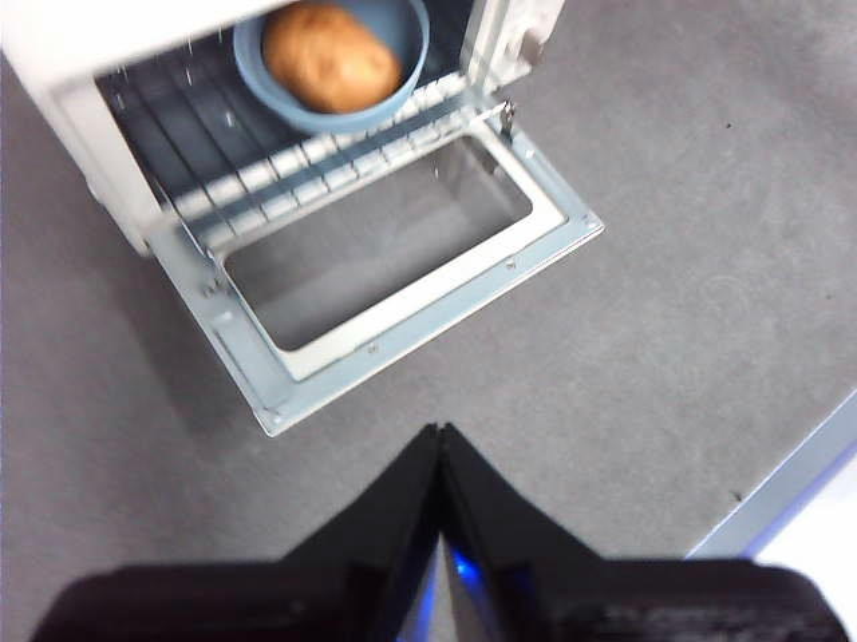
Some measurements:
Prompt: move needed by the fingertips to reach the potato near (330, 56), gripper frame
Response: 6.8 cm to the left, 9.3 cm up and 30.4 cm forward, gripper frame.

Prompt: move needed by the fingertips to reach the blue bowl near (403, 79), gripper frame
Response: 2.4 cm to the left, 8.0 cm up and 33.2 cm forward, gripper frame.

